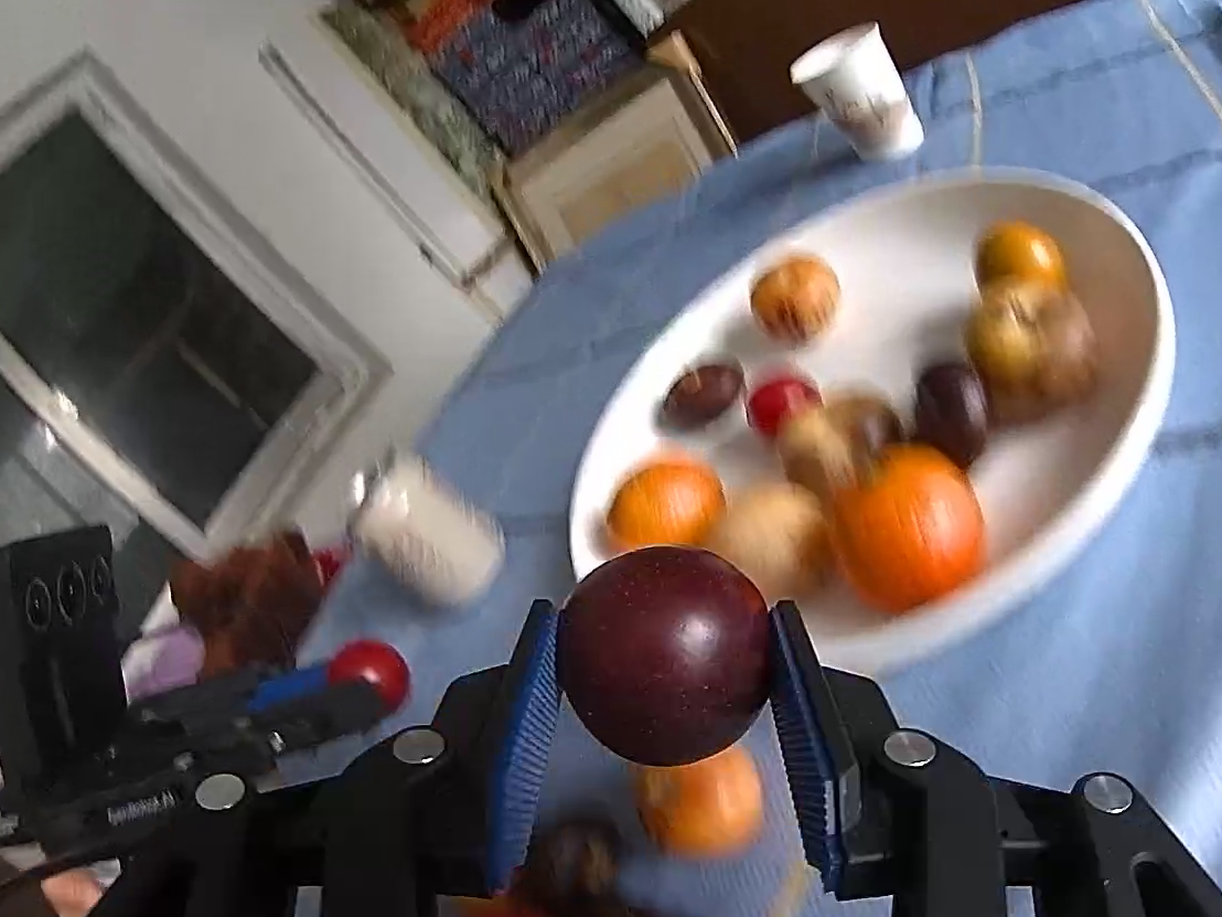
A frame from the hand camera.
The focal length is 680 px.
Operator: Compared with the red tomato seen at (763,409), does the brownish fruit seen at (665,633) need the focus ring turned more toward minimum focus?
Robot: yes
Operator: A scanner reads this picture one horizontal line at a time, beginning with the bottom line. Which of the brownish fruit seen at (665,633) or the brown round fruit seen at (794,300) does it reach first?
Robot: the brownish fruit
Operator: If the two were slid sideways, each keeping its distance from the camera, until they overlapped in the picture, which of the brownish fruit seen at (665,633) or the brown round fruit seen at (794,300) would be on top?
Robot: the brownish fruit
